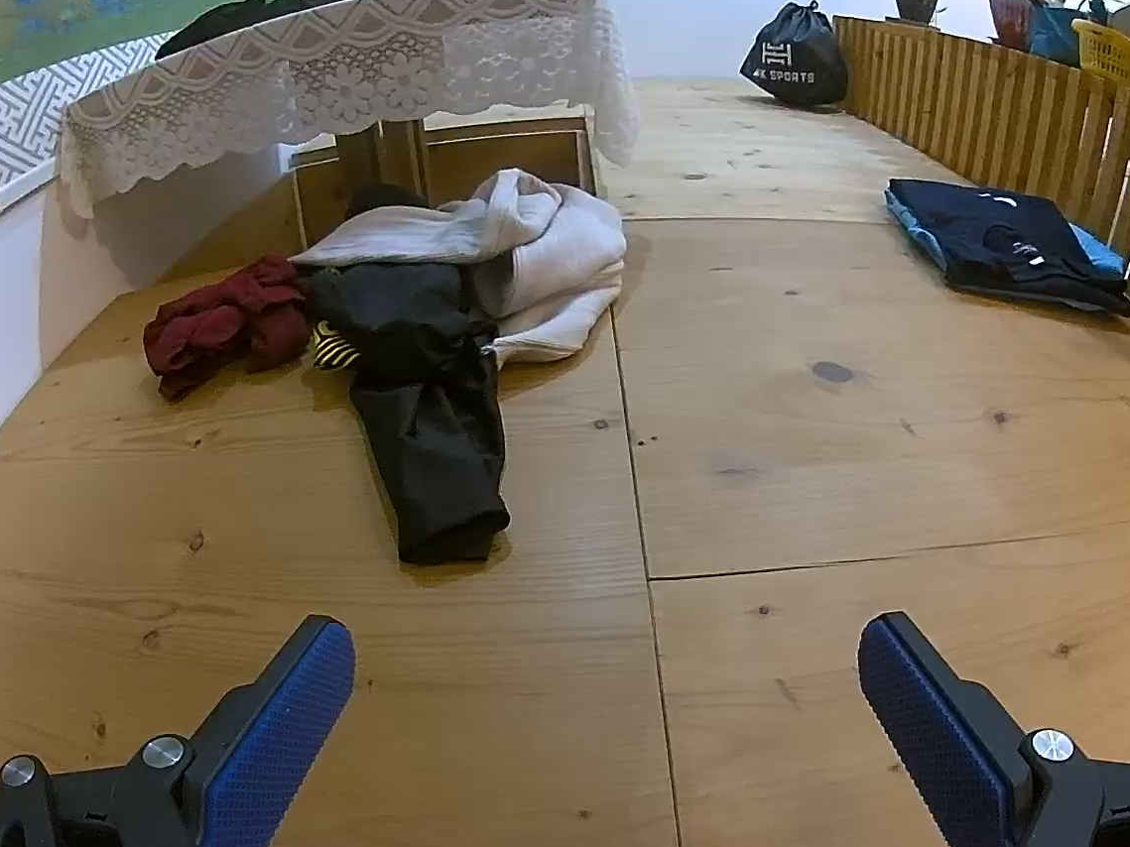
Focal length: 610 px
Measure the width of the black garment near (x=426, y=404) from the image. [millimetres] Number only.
92

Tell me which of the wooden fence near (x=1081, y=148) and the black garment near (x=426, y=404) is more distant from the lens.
wooden fence

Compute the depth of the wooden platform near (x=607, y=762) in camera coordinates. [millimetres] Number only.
226

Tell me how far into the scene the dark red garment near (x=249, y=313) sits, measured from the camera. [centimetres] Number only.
44.4

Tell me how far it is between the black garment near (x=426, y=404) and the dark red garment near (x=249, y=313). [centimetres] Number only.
21.8

